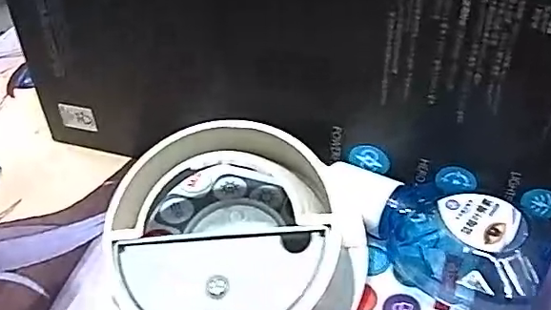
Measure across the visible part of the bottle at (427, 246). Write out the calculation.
Physical size ≈ 2.2 cm
Edge pixels: (411, 287), (450, 192)
Apparent size = √((450 - 411)² + (287 - 192)²) = 103 px
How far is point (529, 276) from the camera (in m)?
0.113
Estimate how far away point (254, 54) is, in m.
0.128
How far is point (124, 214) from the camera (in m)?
0.124
